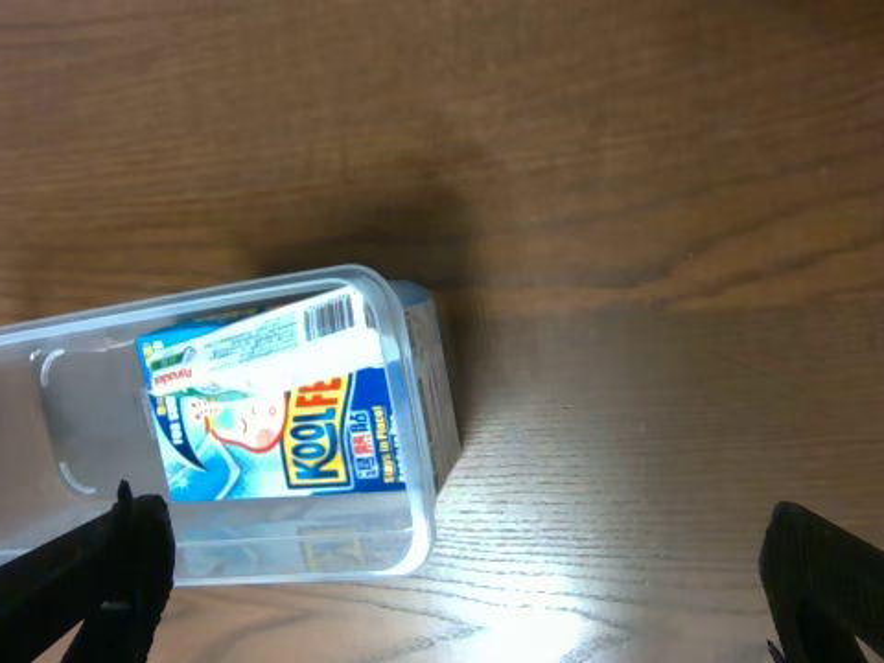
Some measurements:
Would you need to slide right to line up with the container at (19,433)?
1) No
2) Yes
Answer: 1
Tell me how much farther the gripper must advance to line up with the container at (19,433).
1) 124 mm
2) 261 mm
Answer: 2
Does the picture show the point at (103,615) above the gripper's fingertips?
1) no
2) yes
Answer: 1
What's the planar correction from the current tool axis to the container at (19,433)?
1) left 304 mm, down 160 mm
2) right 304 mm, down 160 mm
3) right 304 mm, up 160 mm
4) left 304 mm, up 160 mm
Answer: 1
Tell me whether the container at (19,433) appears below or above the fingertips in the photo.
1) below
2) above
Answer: 2
